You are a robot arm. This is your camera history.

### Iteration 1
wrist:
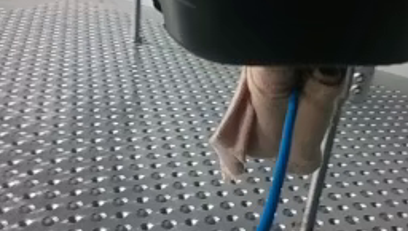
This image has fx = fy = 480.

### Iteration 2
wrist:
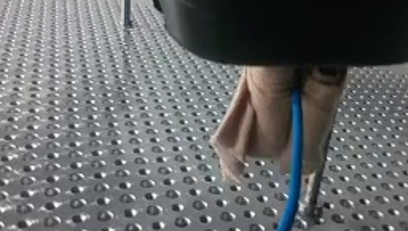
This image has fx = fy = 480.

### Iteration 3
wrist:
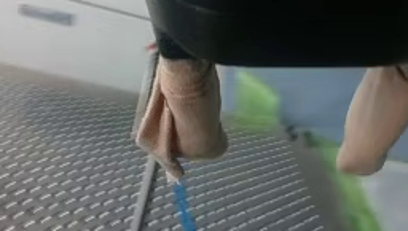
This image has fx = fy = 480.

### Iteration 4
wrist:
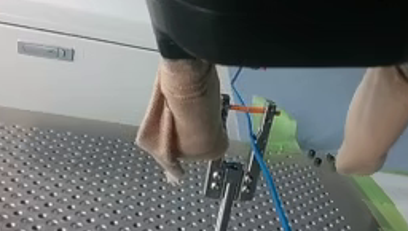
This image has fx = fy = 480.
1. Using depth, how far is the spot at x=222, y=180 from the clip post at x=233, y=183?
0.7 centimetres
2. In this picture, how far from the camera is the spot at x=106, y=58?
111.6 centimetres
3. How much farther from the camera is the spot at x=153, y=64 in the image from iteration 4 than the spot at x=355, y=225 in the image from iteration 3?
63.2 centimetres
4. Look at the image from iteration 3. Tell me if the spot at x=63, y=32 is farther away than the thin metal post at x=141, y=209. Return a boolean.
True
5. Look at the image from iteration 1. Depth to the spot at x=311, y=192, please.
29.2 centimetres
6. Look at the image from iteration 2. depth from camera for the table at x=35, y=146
35.7 centimetres
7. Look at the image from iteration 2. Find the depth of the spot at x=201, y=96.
46.0 centimetres
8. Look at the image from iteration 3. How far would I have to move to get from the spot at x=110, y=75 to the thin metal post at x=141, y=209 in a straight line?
87.3 centimetres
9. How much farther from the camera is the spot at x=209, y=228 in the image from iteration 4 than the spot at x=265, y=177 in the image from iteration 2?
11.8 centimetres
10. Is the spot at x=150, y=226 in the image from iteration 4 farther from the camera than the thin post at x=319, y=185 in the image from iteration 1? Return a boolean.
True
